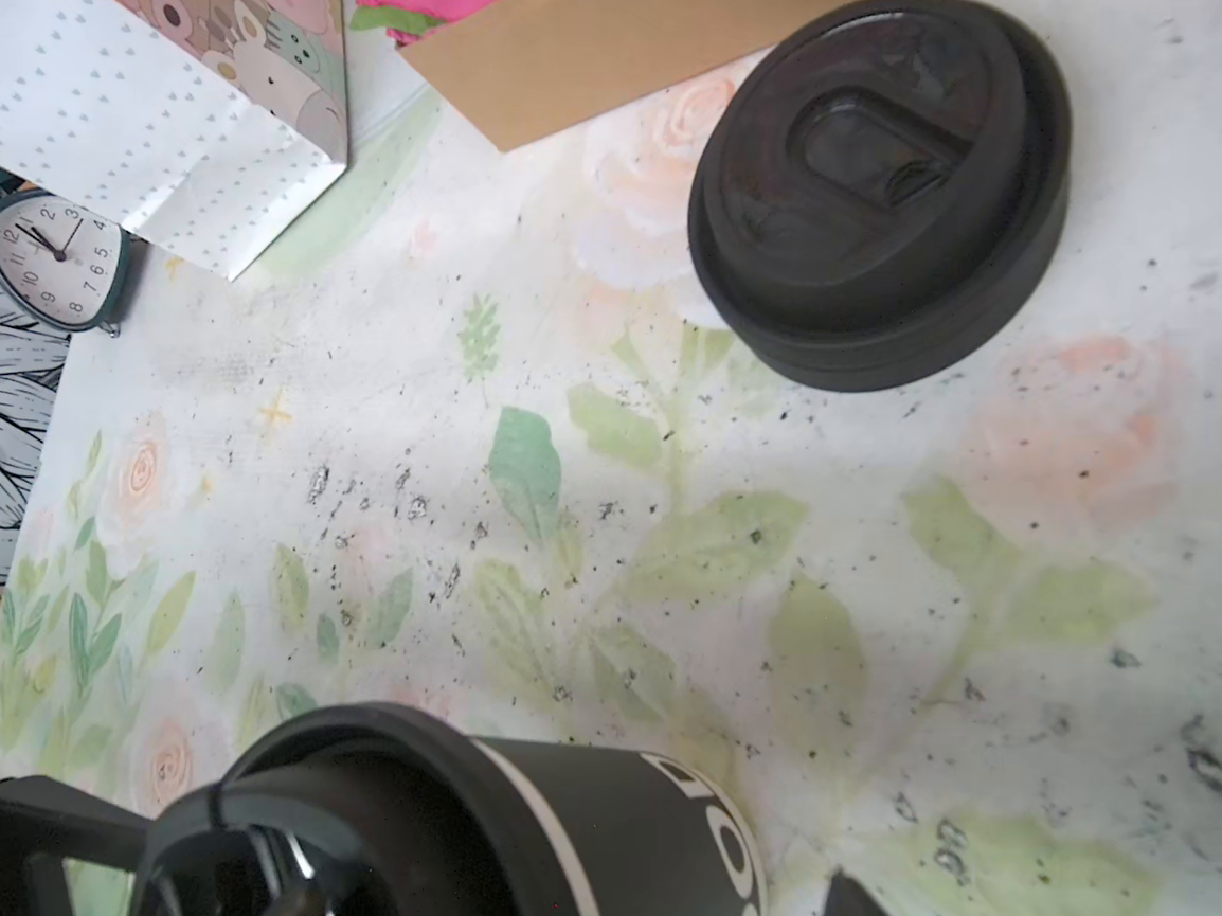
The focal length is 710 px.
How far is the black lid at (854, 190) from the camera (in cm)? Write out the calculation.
Real size ≈ 8.4 cm
Edges: (694, 181), (1065, 202)
Apparent size = sqrt((1065 - 694)^2 + (202 - 181)^2) = 372 px
Distance from the camera = focal length * real size / apparent size = 710 * 8.4 / 372 = 16.0 cm
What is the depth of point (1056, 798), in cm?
15.4
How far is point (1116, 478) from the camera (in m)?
0.16
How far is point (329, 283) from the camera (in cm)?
35.6
